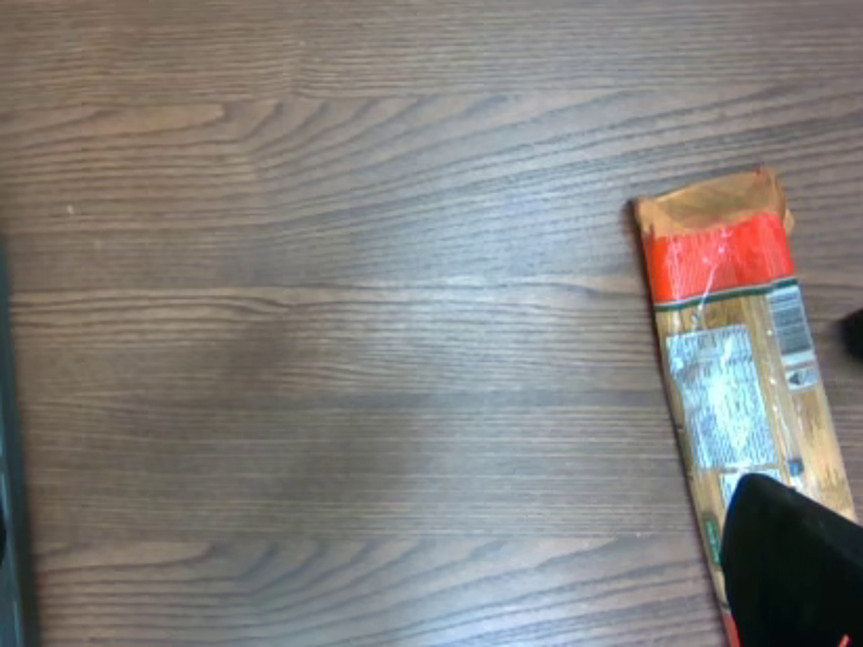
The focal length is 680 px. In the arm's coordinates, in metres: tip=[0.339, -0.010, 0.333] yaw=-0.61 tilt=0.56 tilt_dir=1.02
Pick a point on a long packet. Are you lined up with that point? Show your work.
Long packet: at (748, 398)
Where the gripper would land: (366, 379)
Gap right in the picture: about 0.228 m
Gap up in the picture: about -0.007 m
Picture right, in the arm's axes = (cos(yaw), sin(yaw)) = (cos(-0.61), sin(-0.61)) = (0.820, -0.573)
Picture up, in the arm's axes = (-sin(yaw), cos(yaw)) = (0.573, 0.820)
Move = gap right * picture right + gap up * picture up = 0.228 * (0.820, -0.573) + (-0.007) * (0.573, 0.820) = (0.183, -0.136) m
New position = tip + move = (0.339, -0.010) + (0.183, -0.136) = (0.522, -0.146) m
Length of the move = sqrt(0.183^2 + (-0.136)^2) = 0.228 m
Lined up (within 0.02 m)? 0.228 >= 0.02, so no
